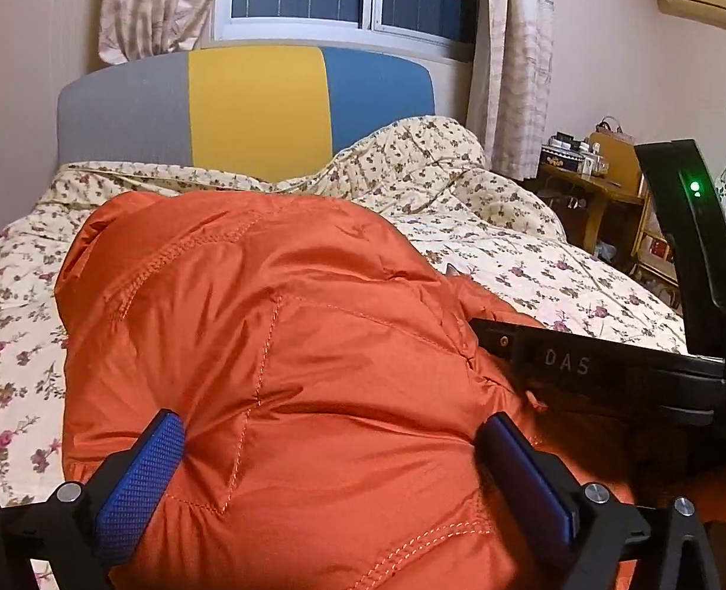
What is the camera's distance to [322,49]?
2.955ft

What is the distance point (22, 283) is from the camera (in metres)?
0.38

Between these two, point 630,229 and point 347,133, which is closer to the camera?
point 347,133

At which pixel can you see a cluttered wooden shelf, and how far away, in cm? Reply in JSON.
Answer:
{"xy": [596, 181], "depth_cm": 133.0}

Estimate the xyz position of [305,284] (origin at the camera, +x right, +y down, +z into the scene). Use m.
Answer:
(-0.019, -0.003, 0.119)

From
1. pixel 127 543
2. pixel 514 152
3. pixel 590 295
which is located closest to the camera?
pixel 127 543

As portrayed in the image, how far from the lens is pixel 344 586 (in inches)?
2.54

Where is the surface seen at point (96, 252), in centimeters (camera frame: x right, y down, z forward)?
(-12.4, -2.2, 13.8)

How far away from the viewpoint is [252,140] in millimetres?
851

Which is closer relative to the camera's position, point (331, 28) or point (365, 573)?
point (365, 573)

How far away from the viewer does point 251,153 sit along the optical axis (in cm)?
85.8

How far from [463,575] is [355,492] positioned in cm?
3.6

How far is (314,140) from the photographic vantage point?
92.1 cm

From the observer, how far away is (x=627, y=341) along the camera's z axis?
31.7cm

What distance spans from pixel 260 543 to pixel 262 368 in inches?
1.96

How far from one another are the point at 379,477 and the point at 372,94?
3.578 ft

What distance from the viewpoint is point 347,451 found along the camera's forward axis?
0.09m

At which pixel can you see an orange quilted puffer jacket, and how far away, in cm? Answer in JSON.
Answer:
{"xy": [289, 359], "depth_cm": 10.3}

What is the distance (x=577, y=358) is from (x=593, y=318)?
31.9 centimetres
